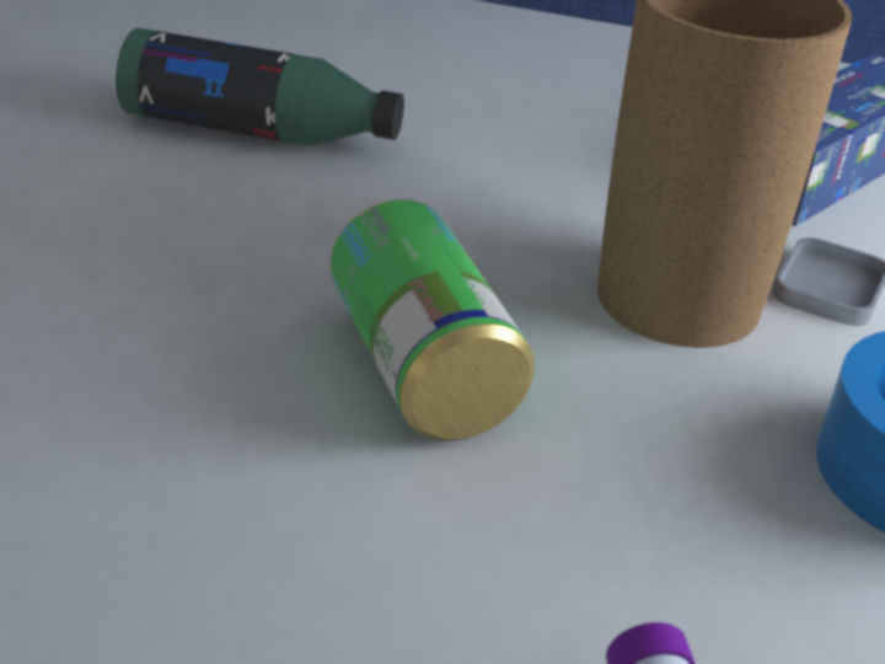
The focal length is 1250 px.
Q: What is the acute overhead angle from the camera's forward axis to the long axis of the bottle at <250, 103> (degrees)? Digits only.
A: 79
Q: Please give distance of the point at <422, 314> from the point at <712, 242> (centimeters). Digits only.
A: 16
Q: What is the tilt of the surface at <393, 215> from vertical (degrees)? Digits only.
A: 82
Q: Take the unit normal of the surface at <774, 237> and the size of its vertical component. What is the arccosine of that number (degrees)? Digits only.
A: 87
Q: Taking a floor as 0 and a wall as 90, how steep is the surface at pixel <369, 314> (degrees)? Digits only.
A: 74
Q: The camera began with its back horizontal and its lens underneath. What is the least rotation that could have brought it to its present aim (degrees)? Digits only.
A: 54
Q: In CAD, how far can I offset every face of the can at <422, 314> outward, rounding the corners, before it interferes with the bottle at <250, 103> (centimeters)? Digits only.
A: 15
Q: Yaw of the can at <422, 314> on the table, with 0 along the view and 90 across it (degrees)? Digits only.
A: 23
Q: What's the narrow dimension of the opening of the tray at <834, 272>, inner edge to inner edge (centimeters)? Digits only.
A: 5
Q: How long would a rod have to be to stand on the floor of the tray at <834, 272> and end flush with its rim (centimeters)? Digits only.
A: 1
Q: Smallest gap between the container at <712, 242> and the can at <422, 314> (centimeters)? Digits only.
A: 8
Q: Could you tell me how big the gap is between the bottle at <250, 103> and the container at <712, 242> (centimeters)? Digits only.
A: 17
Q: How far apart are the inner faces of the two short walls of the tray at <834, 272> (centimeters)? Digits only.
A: 6
